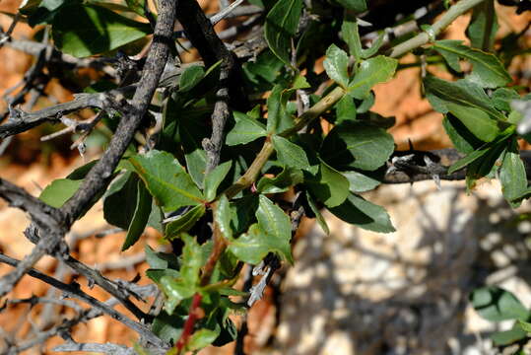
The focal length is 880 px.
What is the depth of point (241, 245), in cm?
21.7
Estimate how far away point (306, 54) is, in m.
0.327
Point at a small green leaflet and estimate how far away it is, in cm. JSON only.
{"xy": [94, 30], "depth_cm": 26.6}
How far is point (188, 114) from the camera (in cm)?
26.1
